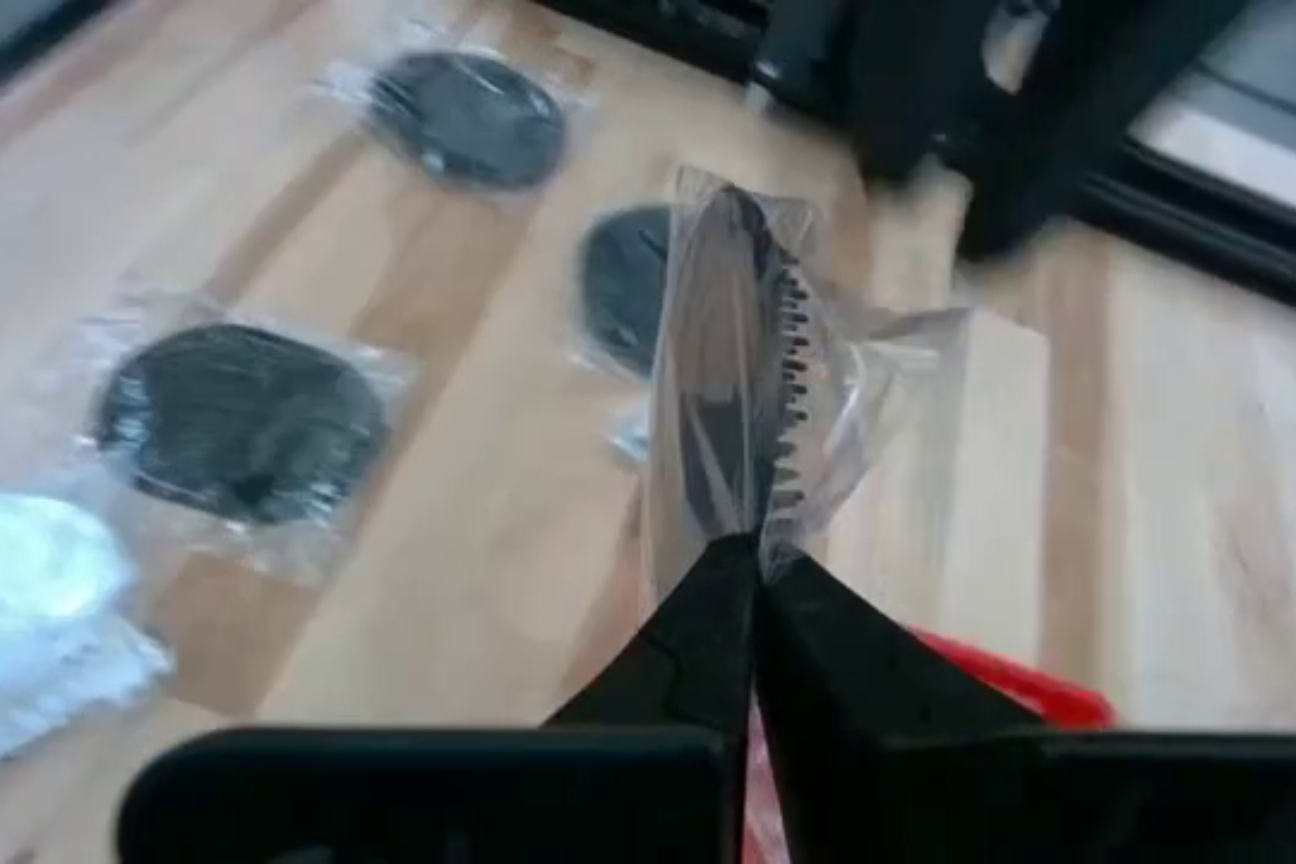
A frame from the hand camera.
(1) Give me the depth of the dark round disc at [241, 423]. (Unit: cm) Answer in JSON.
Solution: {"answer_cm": 28}
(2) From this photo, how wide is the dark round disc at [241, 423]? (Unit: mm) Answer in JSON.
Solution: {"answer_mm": 96}
